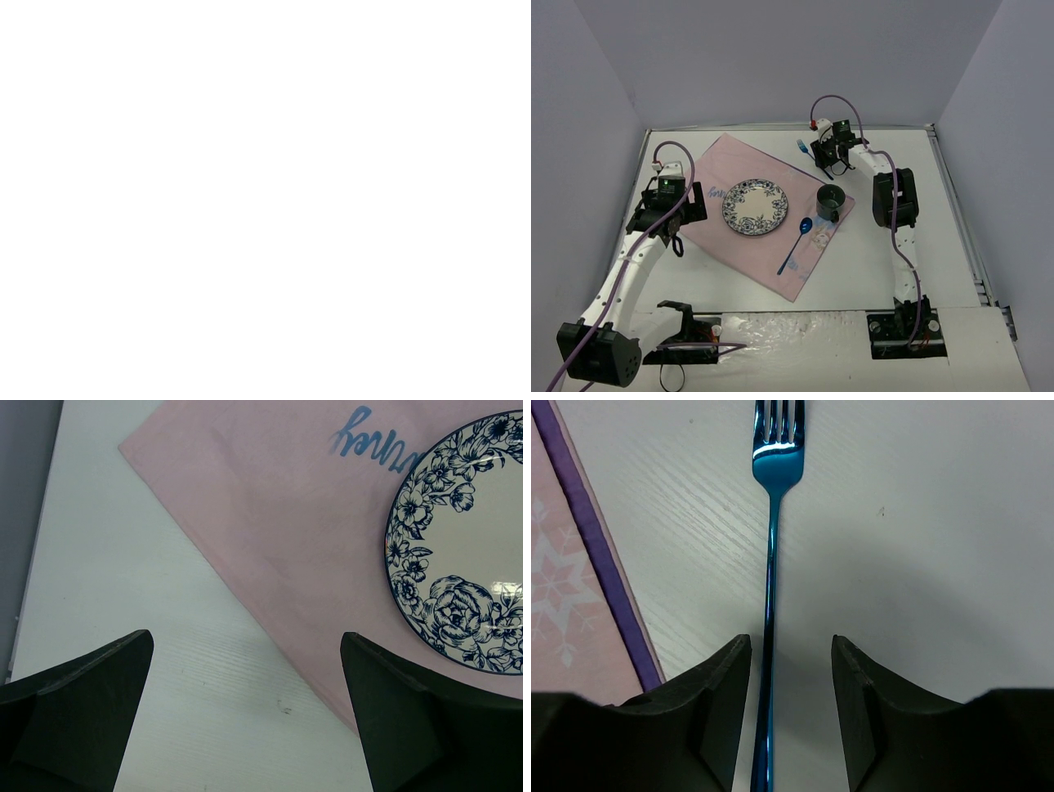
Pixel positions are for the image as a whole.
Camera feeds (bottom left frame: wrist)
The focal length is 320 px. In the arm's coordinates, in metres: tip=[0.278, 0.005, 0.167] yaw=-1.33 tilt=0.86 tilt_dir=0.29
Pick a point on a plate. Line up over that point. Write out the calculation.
Plate: at (465, 555)
Where the gripper would land: (261, 614)
Offset right in the picture ≈ 0.181 m
Offset up in the picture ≈ 0.053 m
Picture right, in the arm's axes = (cos(yaw), sin(yaw)) = (cos(-1.33), sin(-1.33)) = (0.238, -0.971)
Picture up, in the arm's axes = (-sin(yaw), cos(yaw)) = (0.971, 0.238)
Move = offset right × picture right + offset up × picture up = 0.181 × (0.238, -0.971) + 0.053 × (0.971, 0.238) = (0.095, -0.163) m
New position = tip + move = (0.278, 0.005) + (0.095, -0.163) = (0.373, -0.158) m
Distance to move = √(0.095² + (-0.163)²) = 0.189 m
Lined up to begin with (within 0.02 m)? 0.189 ≥ 0.02, so no
